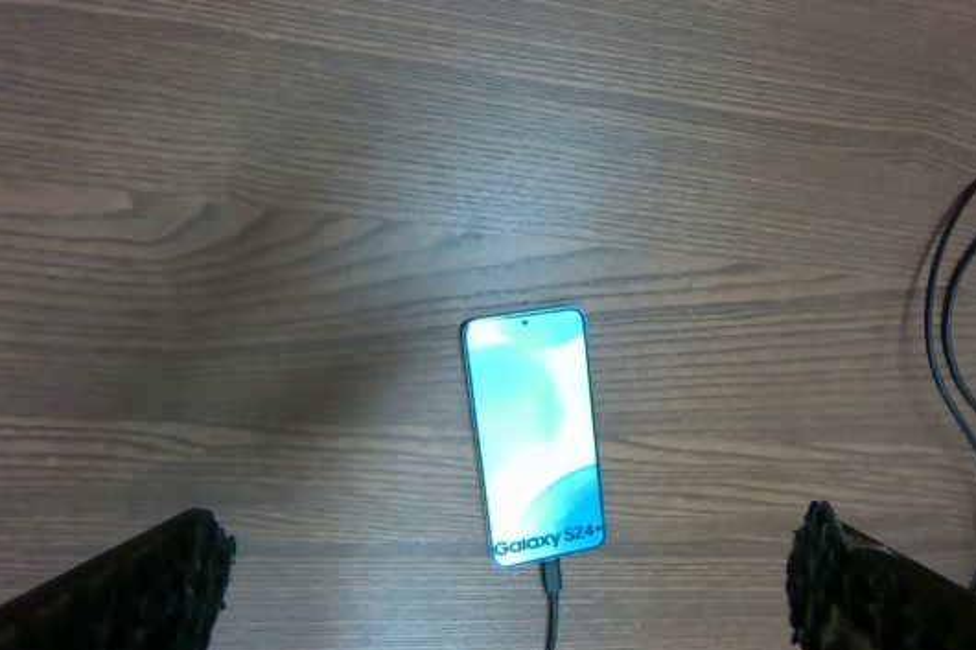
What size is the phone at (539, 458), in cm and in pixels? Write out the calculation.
Real size ≈ 15.8 cm
Edge pixels: (521, 314), (552, 559)
Size in pixels = √((552 − 521)² + (559 − 314)²) = 247 px
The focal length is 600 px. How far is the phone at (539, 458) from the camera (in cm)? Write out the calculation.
Distance = focal length × real size / size in pixels = 600 × 15.8 / 247 = 38.4 cm
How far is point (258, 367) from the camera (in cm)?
33.9
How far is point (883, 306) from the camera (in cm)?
42.1
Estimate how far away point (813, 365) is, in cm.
41.5
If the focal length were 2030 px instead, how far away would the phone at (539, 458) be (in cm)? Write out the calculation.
Distance = focal length × real size / size in pixels = 2030 × 15.8 / 247 = 129.9 cm
